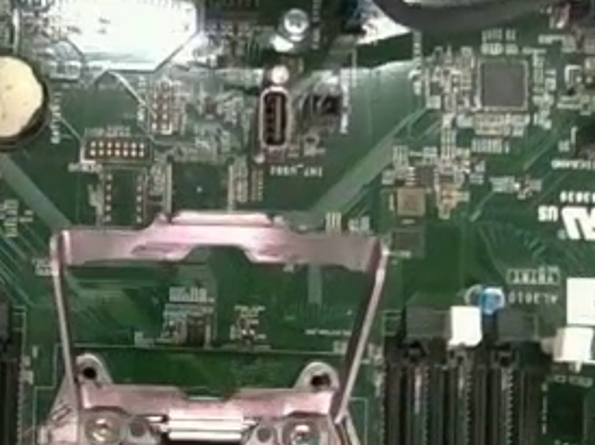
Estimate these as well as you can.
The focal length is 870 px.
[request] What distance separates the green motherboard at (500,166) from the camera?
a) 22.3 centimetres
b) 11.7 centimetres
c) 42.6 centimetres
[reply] a) 22.3 centimetres
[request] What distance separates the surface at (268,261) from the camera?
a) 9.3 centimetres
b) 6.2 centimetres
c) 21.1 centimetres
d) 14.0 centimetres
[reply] c) 21.1 centimetres
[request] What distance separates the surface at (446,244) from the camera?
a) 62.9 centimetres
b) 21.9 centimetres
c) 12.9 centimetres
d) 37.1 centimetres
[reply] b) 21.9 centimetres
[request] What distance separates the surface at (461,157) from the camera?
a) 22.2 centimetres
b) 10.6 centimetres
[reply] a) 22.2 centimetres
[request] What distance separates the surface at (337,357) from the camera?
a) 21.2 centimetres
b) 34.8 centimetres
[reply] a) 21.2 centimetres
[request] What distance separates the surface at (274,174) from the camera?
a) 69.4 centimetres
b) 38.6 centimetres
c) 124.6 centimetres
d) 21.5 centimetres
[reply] d) 21.5 centimetres
